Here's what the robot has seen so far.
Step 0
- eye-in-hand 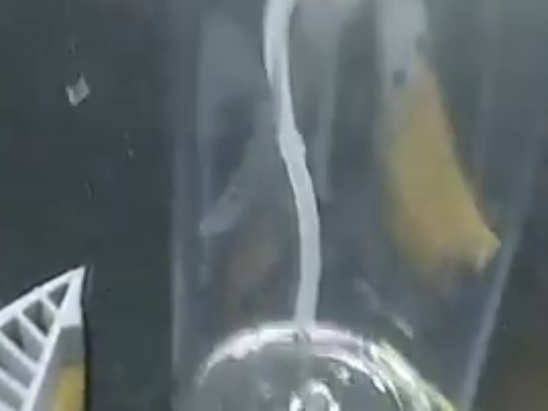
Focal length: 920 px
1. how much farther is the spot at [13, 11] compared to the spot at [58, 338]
14.1 centimeters more distance.
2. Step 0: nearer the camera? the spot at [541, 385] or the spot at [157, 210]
Looks like the spot at [541, 385].
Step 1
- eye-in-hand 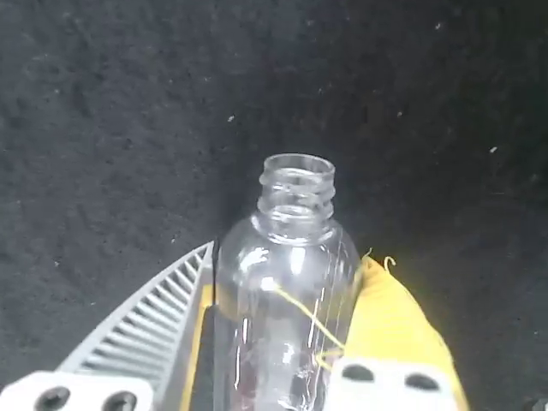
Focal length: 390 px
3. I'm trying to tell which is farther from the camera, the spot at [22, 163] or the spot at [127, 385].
The spot at [22, 163] is deeper.
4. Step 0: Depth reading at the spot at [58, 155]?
Maybe 19.9 centimeters.
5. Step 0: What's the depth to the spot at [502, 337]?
The depth is 16.2 centimeters.
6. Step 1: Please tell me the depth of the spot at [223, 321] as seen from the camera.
It's roughly 11.0 centimeters from the lens.
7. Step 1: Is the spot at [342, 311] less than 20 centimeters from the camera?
yes
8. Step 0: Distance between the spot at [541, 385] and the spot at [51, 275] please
It comes to 8.5 centimeters.
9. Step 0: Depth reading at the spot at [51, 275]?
Depth: 16.8 centimeters.
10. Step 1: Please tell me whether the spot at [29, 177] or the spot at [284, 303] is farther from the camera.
Looks like the spot at [29, 177].
